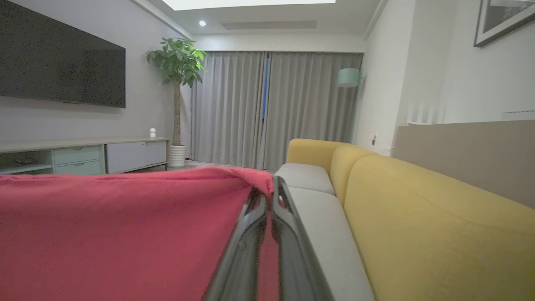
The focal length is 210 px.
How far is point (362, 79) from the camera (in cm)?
299.0
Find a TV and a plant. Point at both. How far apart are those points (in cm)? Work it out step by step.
TV: at (63, 62), depth ≈ 176.8 cm
Plant: at (177, 84), depth ≈ 313.5 cm
Offset in the image plane ≈ 57.7 cm
Depth offset = 313.5 − 176.8 = 136.7 cm
Straight-line distance = √(offset in the image plane² + depth offset²) = √(57.7² + 136.7²) = 148.4 cm
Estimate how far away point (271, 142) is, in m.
3.658
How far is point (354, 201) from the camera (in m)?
1.151
